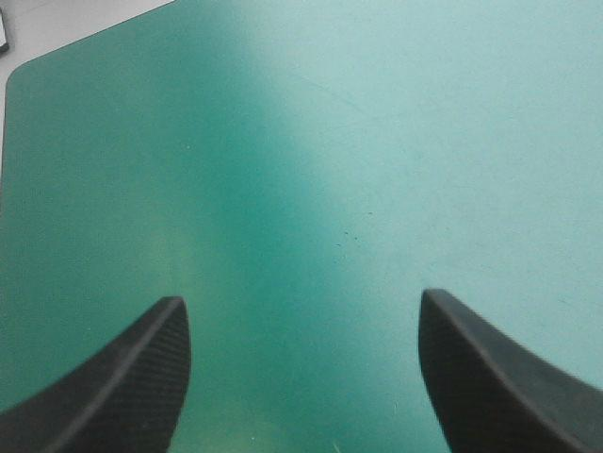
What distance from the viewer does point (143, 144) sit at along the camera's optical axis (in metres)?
0.54

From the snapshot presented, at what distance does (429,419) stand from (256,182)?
0.26m

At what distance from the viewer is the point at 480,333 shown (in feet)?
0.30

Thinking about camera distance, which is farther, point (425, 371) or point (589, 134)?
point (589, 134)

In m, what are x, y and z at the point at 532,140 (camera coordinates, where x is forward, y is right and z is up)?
(0.425, 0.212, 0.057)

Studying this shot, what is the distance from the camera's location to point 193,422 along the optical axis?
0.38 meters

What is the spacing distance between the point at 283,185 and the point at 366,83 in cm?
14.6

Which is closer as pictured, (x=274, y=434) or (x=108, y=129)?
(x=274, y=434)

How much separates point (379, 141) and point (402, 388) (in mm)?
229

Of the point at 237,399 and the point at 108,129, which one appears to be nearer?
the point at 237,399

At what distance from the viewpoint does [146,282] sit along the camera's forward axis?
45.4cm

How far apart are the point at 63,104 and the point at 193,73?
17.9 cm

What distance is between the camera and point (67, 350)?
1.446 ft

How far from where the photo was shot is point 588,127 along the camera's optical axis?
418 millimetres

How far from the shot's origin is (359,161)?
45.8 cm

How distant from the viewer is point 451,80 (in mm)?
477

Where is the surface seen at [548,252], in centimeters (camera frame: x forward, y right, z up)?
(37.7, 20.1, -3.9)

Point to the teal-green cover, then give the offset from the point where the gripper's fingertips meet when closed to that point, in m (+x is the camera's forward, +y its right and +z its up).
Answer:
(301, 142), offset (0.366, 0.003, 0.095)
